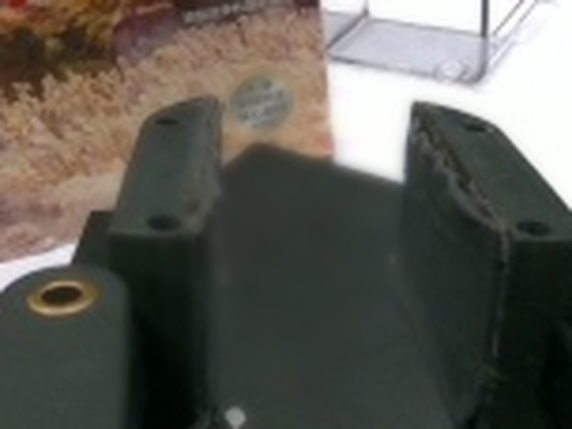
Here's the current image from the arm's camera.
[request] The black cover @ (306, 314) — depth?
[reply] 202 millimetres.
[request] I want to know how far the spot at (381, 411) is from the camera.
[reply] 177 millimetres.
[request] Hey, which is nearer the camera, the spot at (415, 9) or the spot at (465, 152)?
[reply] The spot at (465, 152).
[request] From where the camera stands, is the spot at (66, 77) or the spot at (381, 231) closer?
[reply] The spot at (381, 231).
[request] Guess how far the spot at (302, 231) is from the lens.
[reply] 228 millimetres.
